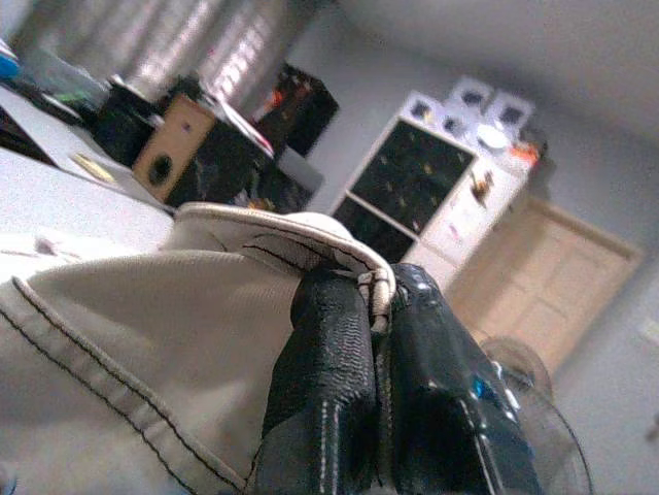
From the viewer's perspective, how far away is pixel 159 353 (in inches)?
3.79

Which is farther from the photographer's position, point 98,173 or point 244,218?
point 98,173

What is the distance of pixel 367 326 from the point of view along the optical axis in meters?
0.069

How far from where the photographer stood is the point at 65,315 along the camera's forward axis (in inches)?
3.97

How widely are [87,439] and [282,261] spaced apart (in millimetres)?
59

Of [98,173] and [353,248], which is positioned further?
[98,173]

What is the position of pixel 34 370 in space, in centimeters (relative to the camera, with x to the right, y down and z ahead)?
(-6.9, 2.7, 9.4)

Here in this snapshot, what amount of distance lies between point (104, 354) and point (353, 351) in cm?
6.8

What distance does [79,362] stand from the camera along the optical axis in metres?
0.100

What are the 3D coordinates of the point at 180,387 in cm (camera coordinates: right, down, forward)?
(-3.4, 3.0, 9.2)

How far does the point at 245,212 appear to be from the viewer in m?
0.100

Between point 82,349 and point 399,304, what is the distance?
79 millimetres

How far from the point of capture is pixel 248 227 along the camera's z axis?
10.1 centimetres

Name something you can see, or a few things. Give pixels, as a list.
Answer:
- door (535, 277)
- speaker (170, 155)

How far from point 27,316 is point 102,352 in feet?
0.059

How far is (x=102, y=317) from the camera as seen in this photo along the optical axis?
0.104 metres

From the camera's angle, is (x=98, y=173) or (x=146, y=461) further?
(x=98, y=173)

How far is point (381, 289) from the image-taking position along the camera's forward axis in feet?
0.261
